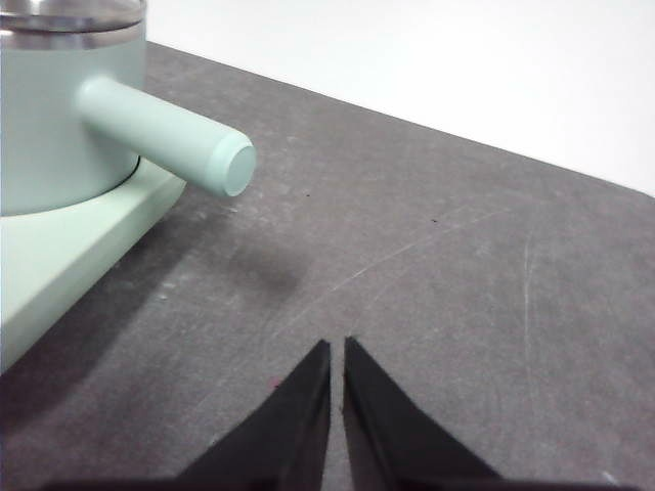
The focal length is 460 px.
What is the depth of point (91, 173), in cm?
24.2
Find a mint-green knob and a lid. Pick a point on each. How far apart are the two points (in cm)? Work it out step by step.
Mint-green knob: pixel (212, 155), depth ~ 20.0 cm
Lid: pixel (51, 15), depth ~ 19.1 cm
Gap in the image plane ~ 8.5 cm
Depth gap = 20.0 - 19.1 = 0.9 cm
Straight-line distance = sqrt(gap in the image plane**2 + depth gap**2) = sqrt(8.5**2 + 0.9**2) = 8.5 cm
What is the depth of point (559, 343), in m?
0.35
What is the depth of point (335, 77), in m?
0.69
